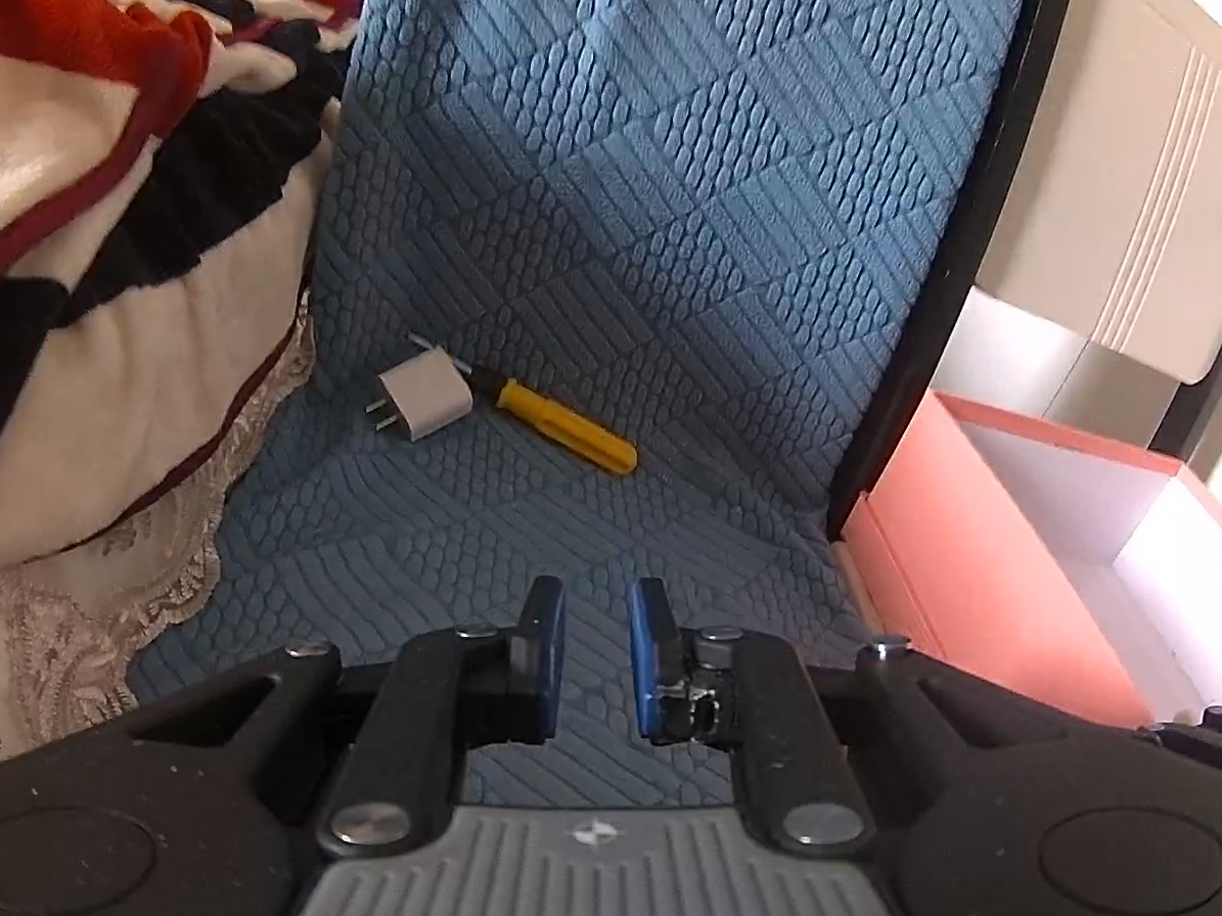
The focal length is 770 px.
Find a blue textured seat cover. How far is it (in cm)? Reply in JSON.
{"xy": [677, 64], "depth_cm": 38.7}
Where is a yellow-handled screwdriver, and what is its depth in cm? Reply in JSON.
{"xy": [551, 419], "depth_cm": 47.8}
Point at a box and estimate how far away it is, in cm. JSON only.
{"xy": [1097, 636], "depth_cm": 27.4}
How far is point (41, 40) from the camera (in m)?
0.220
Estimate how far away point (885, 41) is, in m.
0.377
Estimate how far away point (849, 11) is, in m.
0.371
